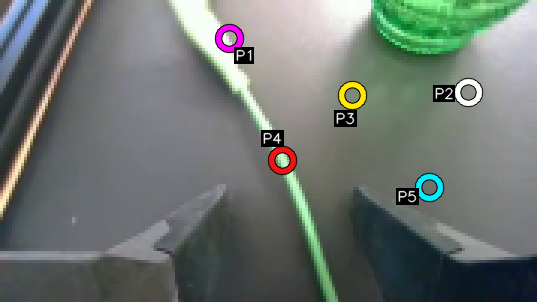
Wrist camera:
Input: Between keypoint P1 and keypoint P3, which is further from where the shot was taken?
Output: Keypoint P1.
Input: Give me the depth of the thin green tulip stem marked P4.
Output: 11.4 centimetres.
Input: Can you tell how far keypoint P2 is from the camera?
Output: 12.6 centimetres.
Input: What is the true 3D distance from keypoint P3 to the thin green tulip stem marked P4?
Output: 4.8 centimetres.
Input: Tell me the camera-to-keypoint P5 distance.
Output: 11.0 centimetres.
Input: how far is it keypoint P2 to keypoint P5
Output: 5.4 centimetres.
